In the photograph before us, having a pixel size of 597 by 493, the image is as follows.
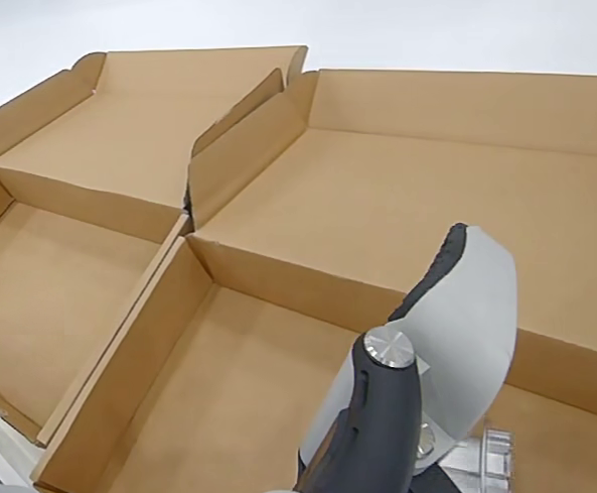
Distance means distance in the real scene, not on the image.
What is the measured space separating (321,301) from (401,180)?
0.122 m

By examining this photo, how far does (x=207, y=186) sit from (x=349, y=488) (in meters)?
0.347

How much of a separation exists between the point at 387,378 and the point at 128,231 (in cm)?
44.9

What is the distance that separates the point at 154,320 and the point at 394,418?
1.053 feet

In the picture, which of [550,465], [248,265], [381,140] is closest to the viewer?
[550,465]

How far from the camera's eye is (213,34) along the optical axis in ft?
6.123

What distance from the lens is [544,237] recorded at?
13.97 inches

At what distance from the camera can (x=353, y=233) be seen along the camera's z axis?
377mm

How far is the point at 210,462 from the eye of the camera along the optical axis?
35.3 centimetres

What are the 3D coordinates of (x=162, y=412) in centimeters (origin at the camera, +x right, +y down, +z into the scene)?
(-10.6, 12.7, 37.8)

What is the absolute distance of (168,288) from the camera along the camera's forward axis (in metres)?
0.382

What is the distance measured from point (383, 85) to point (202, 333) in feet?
0.948

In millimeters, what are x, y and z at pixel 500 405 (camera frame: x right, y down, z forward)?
(123, 97, 347)

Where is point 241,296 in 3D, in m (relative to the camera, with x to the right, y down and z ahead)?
(-0.052, 0.040, 0.427)

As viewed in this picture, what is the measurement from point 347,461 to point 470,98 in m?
0.445

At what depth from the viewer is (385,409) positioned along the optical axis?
8.3 centimetres

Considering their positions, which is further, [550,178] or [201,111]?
[201,111]

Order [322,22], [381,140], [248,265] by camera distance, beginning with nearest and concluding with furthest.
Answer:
[248,265]
[381,140]
[322,22]

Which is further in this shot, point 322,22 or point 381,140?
point 322,22

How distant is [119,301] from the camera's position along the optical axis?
449 mm

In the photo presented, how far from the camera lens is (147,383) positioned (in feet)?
1.256

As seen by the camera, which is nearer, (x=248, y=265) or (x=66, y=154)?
(x=248, y=265)

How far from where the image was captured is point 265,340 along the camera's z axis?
400 mm
